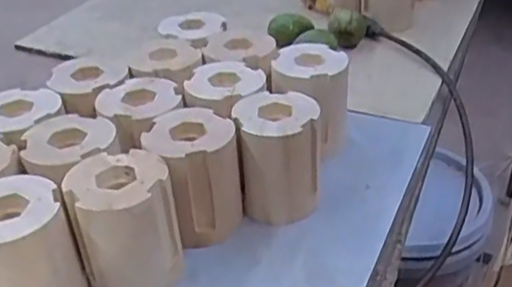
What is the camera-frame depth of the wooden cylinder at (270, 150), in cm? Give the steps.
Opposite edges: (275, 93), (275, 224)
Physical size across the view: about 12.3 cm
Size in the image = 224 - 93 = 131 px
Focal length: about 630 px
Depth = focal length * physical size / size in the image = 630 * 12.3 / 131 = 59.2 cm
